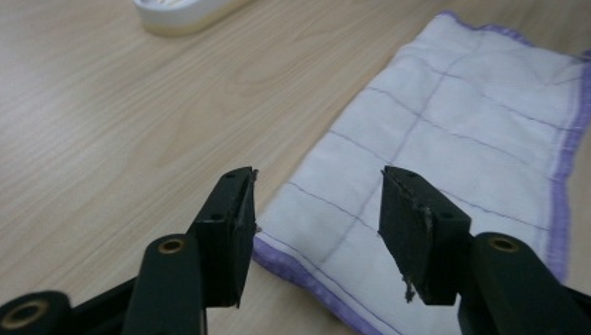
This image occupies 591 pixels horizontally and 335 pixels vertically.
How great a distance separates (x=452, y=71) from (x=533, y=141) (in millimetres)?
79

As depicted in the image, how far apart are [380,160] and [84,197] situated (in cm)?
18.0

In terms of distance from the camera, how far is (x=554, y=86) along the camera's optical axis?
23.7 centimetres

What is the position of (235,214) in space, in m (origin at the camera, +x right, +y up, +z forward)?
(-0.015, -0.012, 0.078)

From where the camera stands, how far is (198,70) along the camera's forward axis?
24.4 centimetres

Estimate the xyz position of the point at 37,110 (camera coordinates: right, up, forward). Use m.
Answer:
(-0.184, 0.041, 0.218)

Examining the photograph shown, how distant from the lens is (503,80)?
0.240 m

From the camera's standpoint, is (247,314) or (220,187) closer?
(220,187)

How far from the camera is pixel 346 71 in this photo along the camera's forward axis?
245mm

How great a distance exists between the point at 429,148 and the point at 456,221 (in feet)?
0.472

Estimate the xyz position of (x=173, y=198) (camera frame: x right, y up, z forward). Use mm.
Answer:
(-71, -18, 179)

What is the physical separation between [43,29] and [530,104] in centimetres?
41.0

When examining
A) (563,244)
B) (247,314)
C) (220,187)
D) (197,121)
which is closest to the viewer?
(220,187)

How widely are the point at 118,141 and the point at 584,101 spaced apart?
1.074 ft

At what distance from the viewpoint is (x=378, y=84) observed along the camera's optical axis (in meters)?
0.231

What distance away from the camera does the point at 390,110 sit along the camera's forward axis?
221 mm

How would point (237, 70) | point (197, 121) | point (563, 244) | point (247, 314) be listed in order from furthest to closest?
1. point (237, 70)
2. point (197, 121)
3. point (563, 244)
4. point (247, 314)

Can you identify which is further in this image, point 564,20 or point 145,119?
point 564,20

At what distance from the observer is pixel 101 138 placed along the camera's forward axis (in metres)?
0.204

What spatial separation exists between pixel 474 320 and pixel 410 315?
3.67 inches

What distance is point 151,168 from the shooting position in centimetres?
19.1

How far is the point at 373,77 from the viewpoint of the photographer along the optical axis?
9.35 inches
